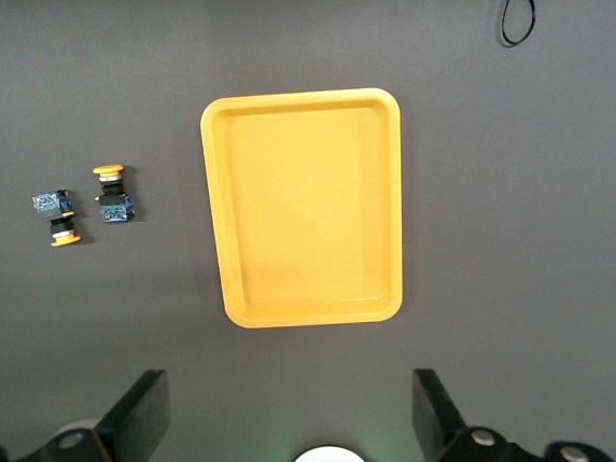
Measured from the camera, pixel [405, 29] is 54.8 cm away.
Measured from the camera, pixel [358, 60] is 55.9 cm away.
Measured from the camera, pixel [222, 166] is 58.5 cm away.
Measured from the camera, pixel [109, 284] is 65.2 cm away.
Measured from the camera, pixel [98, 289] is 65.4 cm away.
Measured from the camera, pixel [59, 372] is 69.3 cm away.
